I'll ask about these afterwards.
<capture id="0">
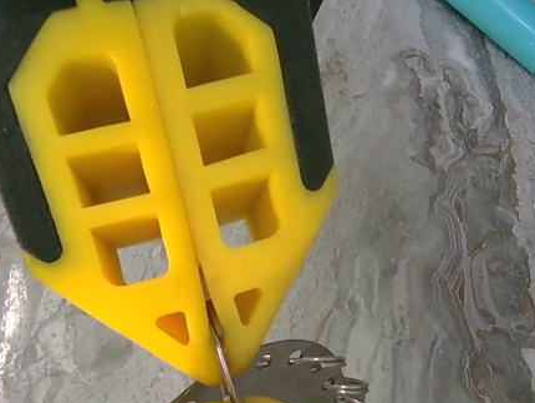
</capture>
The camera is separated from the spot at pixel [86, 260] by 71 millimeters.
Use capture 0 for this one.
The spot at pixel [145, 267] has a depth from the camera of 244 millimeters.
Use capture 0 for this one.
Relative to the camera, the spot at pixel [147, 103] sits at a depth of 71 millimeters.
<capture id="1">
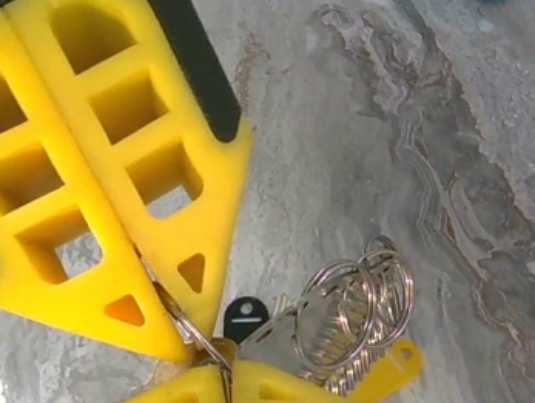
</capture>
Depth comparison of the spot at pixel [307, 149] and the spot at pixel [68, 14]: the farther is the spot at pixel [307, 149].
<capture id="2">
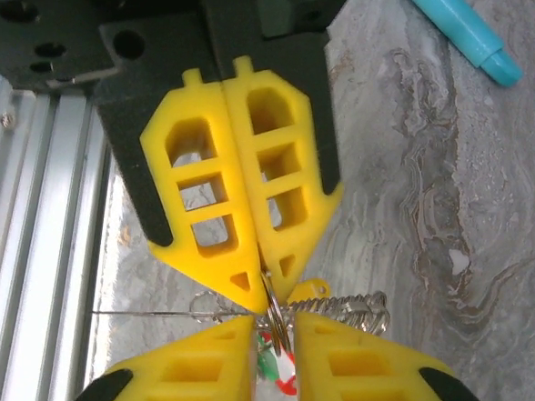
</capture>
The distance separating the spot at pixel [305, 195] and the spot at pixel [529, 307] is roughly 306 millimeters.
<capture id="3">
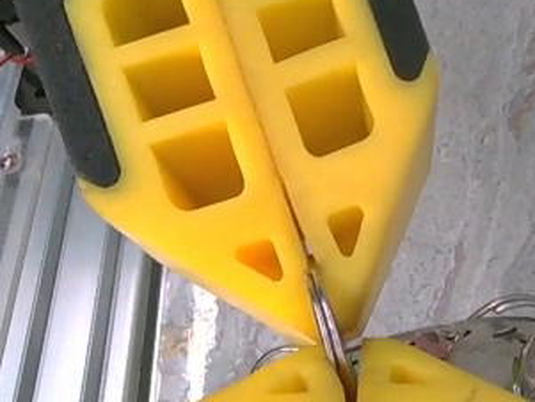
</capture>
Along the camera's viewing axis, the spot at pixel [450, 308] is 286 millimeters out.
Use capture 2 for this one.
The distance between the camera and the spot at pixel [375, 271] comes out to 290 millimeters.
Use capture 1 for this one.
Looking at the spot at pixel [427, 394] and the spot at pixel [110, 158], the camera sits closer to the spot at pixel [110, 158].
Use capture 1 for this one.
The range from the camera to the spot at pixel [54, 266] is 98 millimeters.
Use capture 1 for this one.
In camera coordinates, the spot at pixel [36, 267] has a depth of 89 millimeters.
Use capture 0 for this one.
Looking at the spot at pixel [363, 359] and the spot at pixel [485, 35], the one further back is the spot at pixel [485, 35].
